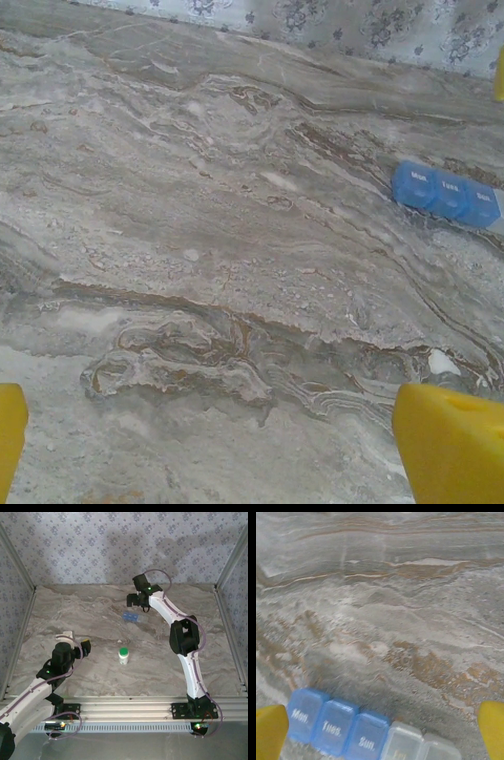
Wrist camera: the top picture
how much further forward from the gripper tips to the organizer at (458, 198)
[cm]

26.2 centimeters

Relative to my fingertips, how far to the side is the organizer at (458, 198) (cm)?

Right 20.9 centimeters

